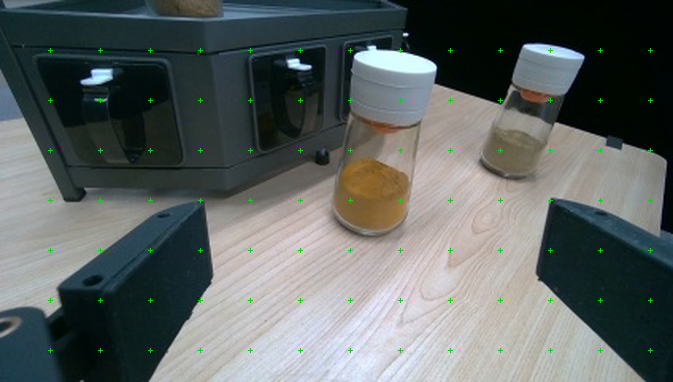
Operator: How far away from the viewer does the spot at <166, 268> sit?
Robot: 7.3 centimeters.
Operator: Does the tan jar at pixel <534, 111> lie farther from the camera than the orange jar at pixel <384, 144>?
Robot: Yes.
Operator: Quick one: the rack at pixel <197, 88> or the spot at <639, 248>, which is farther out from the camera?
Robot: The rack at pixel <197, 88>.
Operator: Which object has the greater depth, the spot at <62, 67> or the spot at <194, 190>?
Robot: The spot at <194, 190>.
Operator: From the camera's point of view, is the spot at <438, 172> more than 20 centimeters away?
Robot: Yes.
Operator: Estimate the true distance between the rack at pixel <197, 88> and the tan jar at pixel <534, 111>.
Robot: 33.5 centimeters.
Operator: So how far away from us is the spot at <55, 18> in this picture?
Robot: 23.1 centimeters.
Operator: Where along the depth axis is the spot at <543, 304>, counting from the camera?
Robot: 25.5 centimeters.
